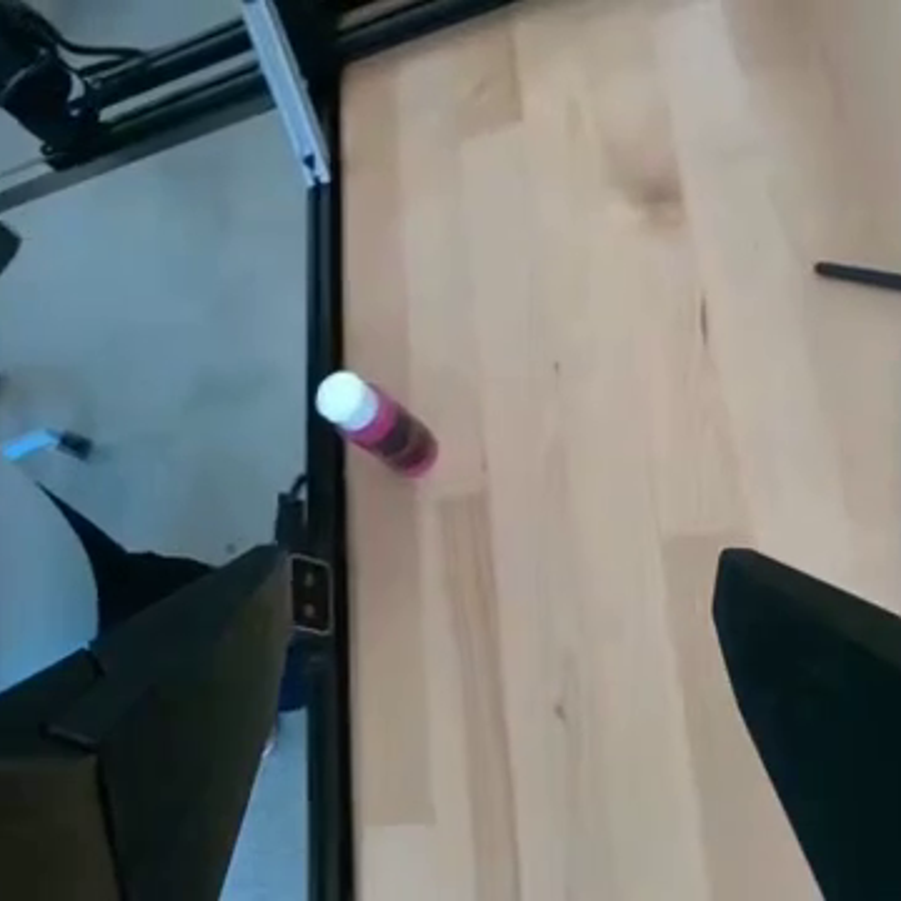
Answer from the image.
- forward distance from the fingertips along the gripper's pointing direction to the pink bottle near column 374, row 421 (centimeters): 32.0
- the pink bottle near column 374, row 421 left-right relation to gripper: left
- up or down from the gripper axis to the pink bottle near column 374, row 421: down
